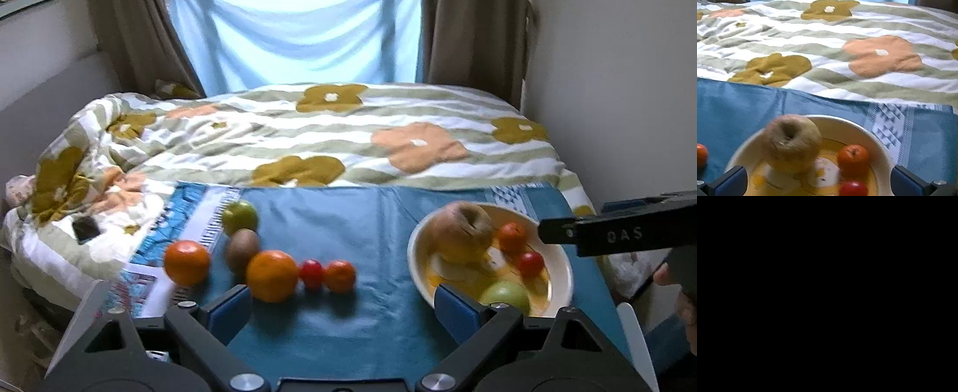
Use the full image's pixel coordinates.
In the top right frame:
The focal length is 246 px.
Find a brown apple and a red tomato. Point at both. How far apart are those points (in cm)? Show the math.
Brown apple: pixel (792, 139), depth ≈ 27.8 cm
Red tomato: pixel (853, 193), depth ≈ 25.6 cm
Offset in the image plane ≈ 8.9 cm
Depth offset = 27.8 − 25.6 = 2.2 cm
Straight-line distance = √(offset in the image plane² + depth offset²) = √(8.9² + 2.2²) = 9.2 cm
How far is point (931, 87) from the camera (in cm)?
69.5
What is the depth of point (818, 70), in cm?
81.0
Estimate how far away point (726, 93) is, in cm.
46.5
